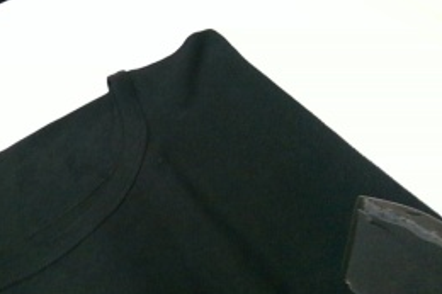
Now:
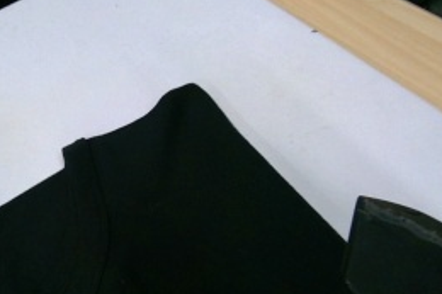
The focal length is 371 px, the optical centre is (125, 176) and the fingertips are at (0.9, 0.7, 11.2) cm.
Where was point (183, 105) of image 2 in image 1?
[203, 47]
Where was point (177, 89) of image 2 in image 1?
[198, 33]
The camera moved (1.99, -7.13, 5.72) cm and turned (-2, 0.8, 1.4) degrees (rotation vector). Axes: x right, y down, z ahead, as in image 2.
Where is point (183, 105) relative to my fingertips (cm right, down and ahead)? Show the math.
Match in image 1: (203, 47)
Lens distortion: small
Without the rotation = (203, 47) rotated by (2, -0.8, -1.4) degrees = (195, 31)
Parallax in y = 31 - 105 = -74 px
Pixels from centre = 31 - 176 = -145 px
Depth = (focal length * move down - pixels from centre * move ahead) / parallax = (371 * (-7.13) - (-145) * 5.72) / (-74) = (-2645.23 - (-829.4)) / (-74) = -1815.83 / (-74) = 24.5 cm
Right of the camera = (x - centre x) * depth / focal length = (183 - 125) * 24.5 / 371 = 3.8 cm
Down from the camera = (y - centre y) * depth / focal length = (105 - 176) * 24.5 / 371 = -4.7 cm
Offset = (right, down, depth) - fingertips = (3.8, -4.7, 24.5) - (0.9, 0.7, 11.2) = (2.9, -5.4, 13.3) cm
Would closing now pinch that exact spot? no
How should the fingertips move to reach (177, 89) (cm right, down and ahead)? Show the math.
Match in image 1: (198, 33)
Lens distortion: small
Without the rotation = (198, 33) rotated by (2, -0.8, -1.4) degrees = (190, 17)
Parallax in y = 17 - 89 = -72 px
Pixels from centre = 17 - 176 = -159 px
Depth = (focal length * move down - pixels from centre * move ahead) / parallax = (371 * (-7.13) - (-159) * 5.72) / (-72) = (-2645.23 - (-909.48)) / (-72) = -1735.75 / (-72) = 24.1 cm
Right of the camera = (x - centre x) * depth / focal length = (177 - 125) * 24.1 / 371 = 3.4 cm
Down from the camera = (y - centre y) * depth / focal length = (89 - 176) * 24.1 / 371 = -5.7 cm
Offset = (right, down, depth) - fingertips = (3.4, -5.7, 24.1) - (0.9, 0.7, 11.2) = (2.5, -6.4, 12.9) cm
Would closing now pinch that exact spot? no
